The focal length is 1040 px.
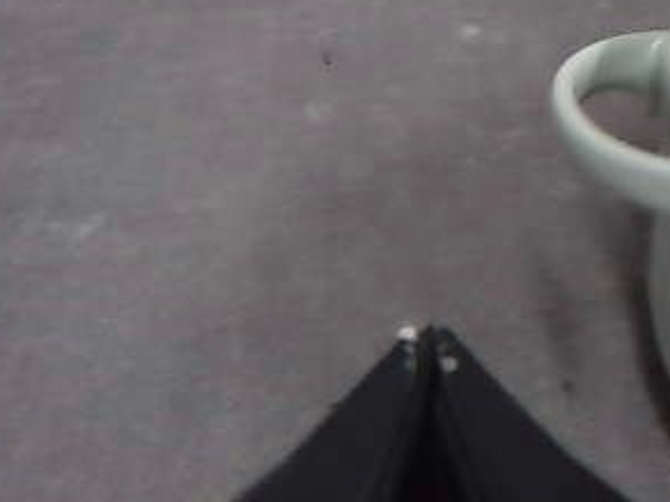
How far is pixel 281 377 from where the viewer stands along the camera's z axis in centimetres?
35.2

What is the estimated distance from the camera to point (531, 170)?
42.7 centimetres

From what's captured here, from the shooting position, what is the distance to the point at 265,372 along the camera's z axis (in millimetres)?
355

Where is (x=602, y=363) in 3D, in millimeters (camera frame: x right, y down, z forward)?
(86, 36, 334)

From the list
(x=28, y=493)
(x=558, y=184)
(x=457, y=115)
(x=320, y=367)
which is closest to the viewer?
(x=28, y=493)

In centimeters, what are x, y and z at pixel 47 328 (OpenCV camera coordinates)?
(-10.3, 2.7, 39.1)

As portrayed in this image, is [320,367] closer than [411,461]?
No

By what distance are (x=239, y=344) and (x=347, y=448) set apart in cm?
27.0

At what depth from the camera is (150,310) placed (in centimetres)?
39.0

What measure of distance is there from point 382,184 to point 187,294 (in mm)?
95

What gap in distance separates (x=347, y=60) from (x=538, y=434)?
439 mm

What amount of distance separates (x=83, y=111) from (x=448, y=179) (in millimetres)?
196

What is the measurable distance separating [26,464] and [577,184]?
22.6cm

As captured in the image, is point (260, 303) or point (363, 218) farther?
point (363, 218)

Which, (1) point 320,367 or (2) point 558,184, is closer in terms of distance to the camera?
(1) point 320,367

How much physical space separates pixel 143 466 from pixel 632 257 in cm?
18.2

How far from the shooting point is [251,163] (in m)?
0.461

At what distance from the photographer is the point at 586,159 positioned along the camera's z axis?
0.224 m

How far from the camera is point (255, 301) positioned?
386 millimetres

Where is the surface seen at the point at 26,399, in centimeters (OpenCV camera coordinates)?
(-10.1, 4.8, 36.2)

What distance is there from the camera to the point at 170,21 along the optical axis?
1.955 ft

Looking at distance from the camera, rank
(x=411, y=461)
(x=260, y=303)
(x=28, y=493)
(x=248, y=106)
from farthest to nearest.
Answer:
1. (x=248, y=106)
2. (x=260, y=303)
3. (x=28, y=493)
4. (x=411, y=461)

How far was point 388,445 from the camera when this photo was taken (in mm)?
101
